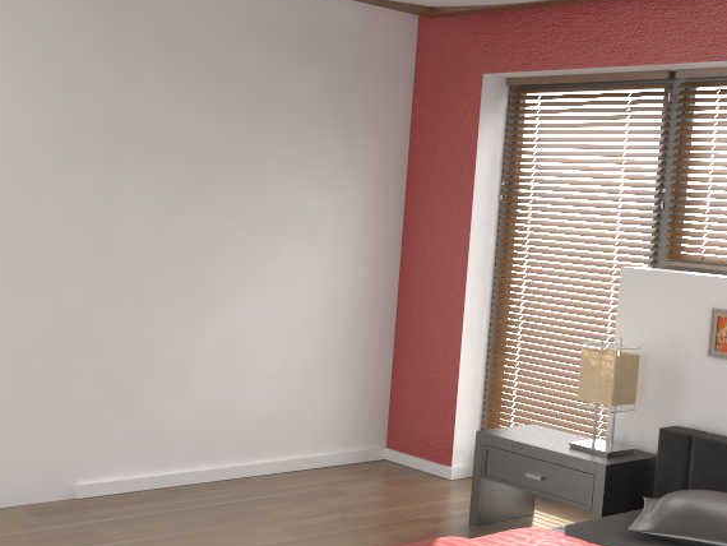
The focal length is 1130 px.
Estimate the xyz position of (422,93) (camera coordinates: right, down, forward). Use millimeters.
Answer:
(318, -964, 6107)

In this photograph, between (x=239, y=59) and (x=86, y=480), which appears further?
(x=239, y=59)

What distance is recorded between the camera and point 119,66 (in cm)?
495

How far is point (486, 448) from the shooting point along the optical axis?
197 inches

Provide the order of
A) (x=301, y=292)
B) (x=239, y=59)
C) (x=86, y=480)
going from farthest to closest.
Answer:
(x=301, y=292) > (x=239, y=59) > (x=86, y=480)

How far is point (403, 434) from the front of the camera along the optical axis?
20.3 ft

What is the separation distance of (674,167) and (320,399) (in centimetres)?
213

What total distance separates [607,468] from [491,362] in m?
1.45

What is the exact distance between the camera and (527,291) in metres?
5.78

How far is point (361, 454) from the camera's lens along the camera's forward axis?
613 centimetres

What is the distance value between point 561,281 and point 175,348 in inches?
75.6

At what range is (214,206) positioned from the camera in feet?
17.6

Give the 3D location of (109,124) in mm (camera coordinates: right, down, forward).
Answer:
(-1117, -652, 4947)

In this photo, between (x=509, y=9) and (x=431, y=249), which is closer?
(x=509, y=9)

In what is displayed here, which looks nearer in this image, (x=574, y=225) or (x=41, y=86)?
(x=41, y=86)

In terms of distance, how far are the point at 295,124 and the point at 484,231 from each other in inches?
44.6

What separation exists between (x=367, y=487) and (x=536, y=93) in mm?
2178

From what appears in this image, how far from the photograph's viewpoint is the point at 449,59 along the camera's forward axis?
596 cm

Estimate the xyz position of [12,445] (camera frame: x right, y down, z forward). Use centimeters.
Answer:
(-150, 74, 477)

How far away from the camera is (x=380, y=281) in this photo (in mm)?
6132

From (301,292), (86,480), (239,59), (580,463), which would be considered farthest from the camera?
(301,292)

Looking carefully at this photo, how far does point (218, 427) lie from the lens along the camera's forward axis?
549 centimetres

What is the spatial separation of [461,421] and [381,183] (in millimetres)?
1334
